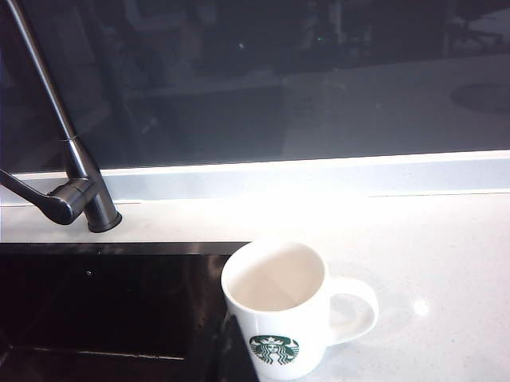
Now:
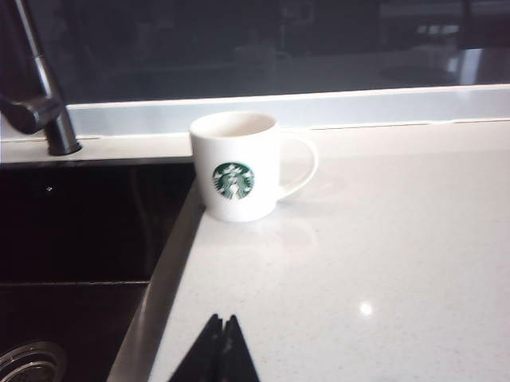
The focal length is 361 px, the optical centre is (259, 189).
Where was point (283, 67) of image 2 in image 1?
[336, 129]
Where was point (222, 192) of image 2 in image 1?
[261, 357]
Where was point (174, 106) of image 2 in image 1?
[214, 173]
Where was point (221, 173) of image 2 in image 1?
[259, 342]
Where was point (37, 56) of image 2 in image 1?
[69, 139]
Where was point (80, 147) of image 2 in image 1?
[120, 219]
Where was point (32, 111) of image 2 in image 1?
[66, 203]
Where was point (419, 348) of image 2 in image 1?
out of view
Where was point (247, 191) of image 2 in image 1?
[290, 358]
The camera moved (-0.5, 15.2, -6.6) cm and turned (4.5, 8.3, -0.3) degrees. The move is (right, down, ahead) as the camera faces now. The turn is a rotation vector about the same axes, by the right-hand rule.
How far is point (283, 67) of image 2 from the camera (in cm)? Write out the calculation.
Match in image 1: (336, 129)
Lens distortion: small
With the camera's turn undone = (336, 129) rotated by (-4.5, -8.3, 0.3) degrees = (282, 159)
Parallax in y = 159 - 67 = 92 px
Pixels from centre = 159 - 189 = -30 px
Depth = (focal length * move down - pixels from centre * move ahead) / parallax = (361 * 15.2 - (-30) * (-6.6)) / 92 = (5487.2 - 198) / 92 = 5289.2 / 92 = 57.5 cm
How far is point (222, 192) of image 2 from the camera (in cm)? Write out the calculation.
Match in image 1: (261, 357)
Lens distortion: small
With the camera's turn undone = (261, 357) rotated by (-4.5, -8.3, 0.3) degrees = (206, 395)
Parallax in y = 395 - 192 = 203 px
Pixels from centre = 395 - 189 = 206 px
Depth = (focal length * move down - pixels from centre * move ahead) / parallax = (361 * 15.2 - 206 * (-6.6)) / 203 = (5487.2 - (-1359.6)) / 203 = 6846.8 / 203 = 33.7 cm
